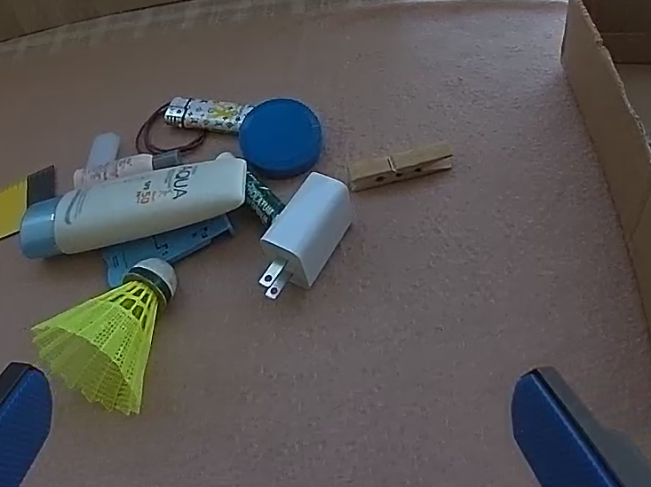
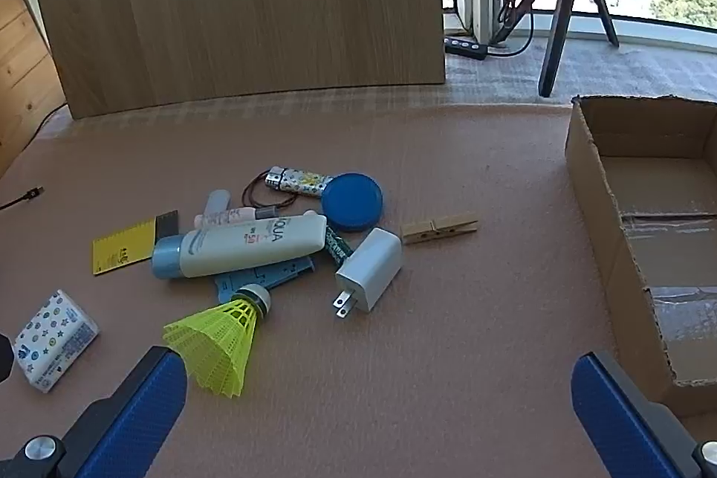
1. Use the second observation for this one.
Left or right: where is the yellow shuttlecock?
left
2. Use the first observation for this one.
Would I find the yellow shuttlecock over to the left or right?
left
